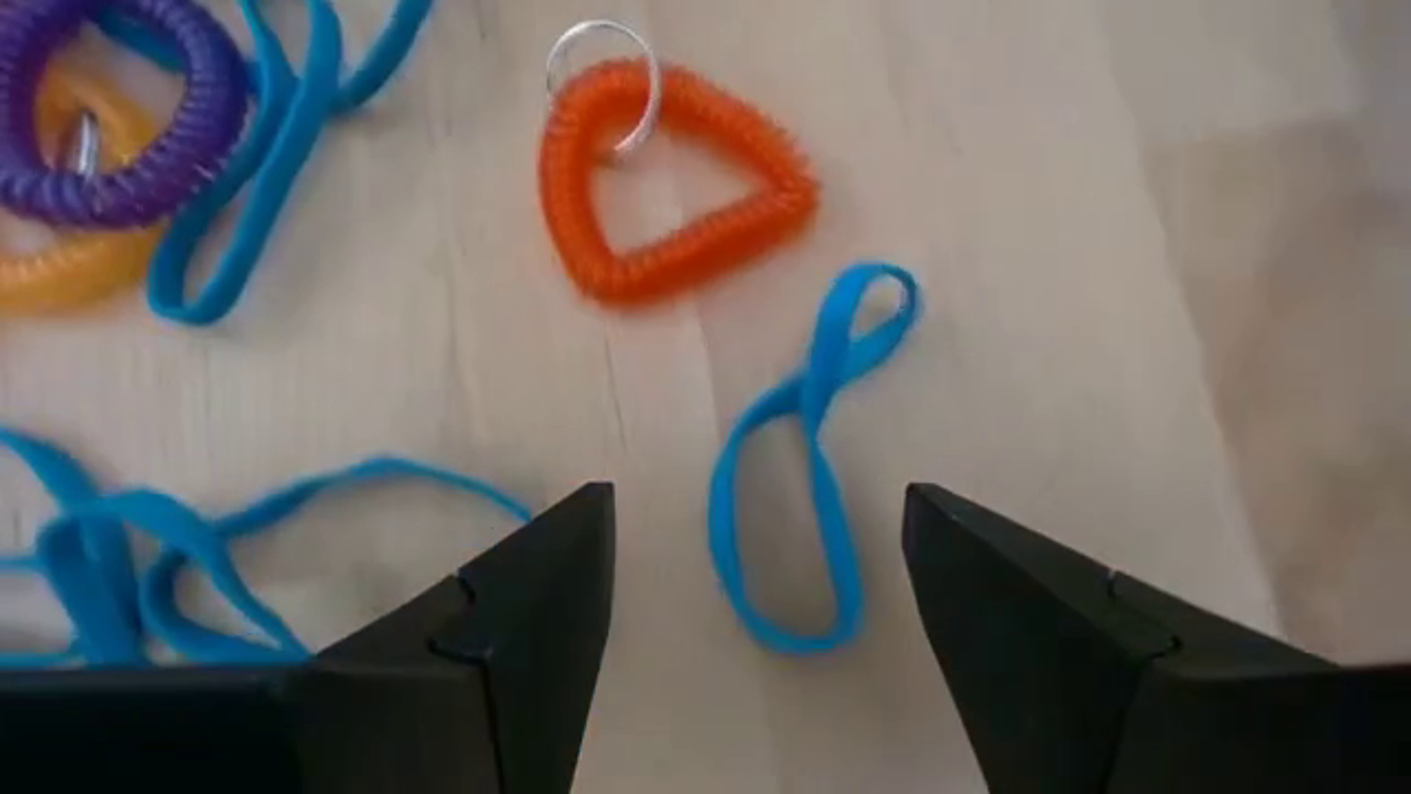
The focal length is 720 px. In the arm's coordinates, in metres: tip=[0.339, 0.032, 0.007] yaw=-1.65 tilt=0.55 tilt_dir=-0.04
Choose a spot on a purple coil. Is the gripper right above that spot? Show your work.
Purple coil: at (128, 197)
Where the gripper would land: (762, 516)
Error right in the picture ≈ -0.113 m
Error up in the picture ≈ 0.055 m
Picture right, in the arm's axes = (cos(yaw), sin(yaw)) = (cos(-1.65), sin(-1.65)) = (-0.079, -0.997)
Picture up, in the arm's axes = (-sin(yaw), cos(yaw)) = (0.997, -0.079)
Move = error right · picture right + error up · picture up = -0.113 · (-0.079, -0.997) + 0.055 · (0.997, -0.079) = (0.064, 0.108) m
Goal = tip + move = (0.339, 0.032) + (0.064, 0.108) = (0.403, 0.140) m
Distance to move = √(0.064² + 0.108²) = 0.126 m
Lined up (within 0.02 m)? 0.126 ≥ 0.02, so no
